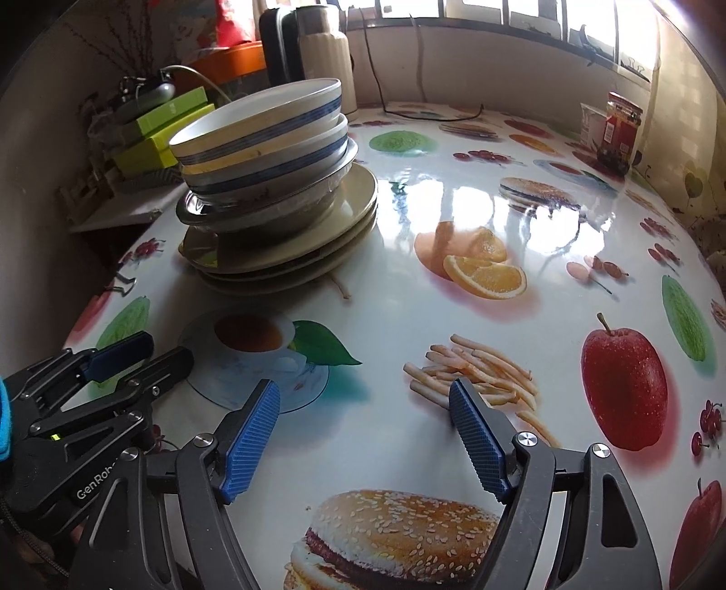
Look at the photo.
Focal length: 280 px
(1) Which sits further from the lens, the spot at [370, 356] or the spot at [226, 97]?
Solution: The spot at [226, 97].
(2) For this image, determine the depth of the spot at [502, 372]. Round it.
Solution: 0.12 metres.
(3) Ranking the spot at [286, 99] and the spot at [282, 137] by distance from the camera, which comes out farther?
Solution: The spot at [286, 99].
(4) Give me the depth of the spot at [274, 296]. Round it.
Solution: 0.17 metres.
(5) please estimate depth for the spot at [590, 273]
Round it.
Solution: 0.15 metres.
